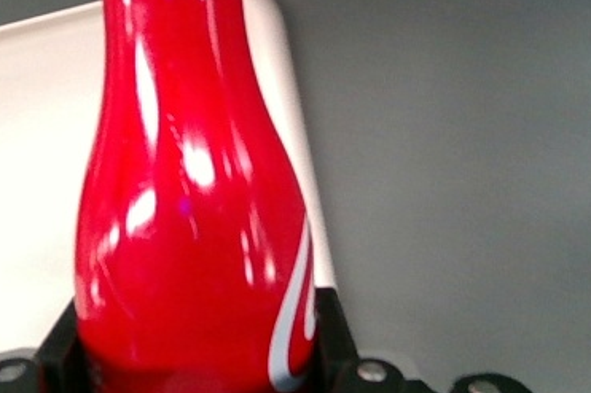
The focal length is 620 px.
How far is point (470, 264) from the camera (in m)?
0.320
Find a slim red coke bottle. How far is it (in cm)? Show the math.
Location: (193, 249)
Edge pixels: (88, 171), (292, 171)
Span in the image = 292 - 88 = 204 px
Actual span ≈ 3.7 cm
Depth = focal length · actual span / span in the image = 620 · 3.7 / 204 = 11.2 cm
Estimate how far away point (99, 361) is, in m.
0.114
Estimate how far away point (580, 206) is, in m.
0.311
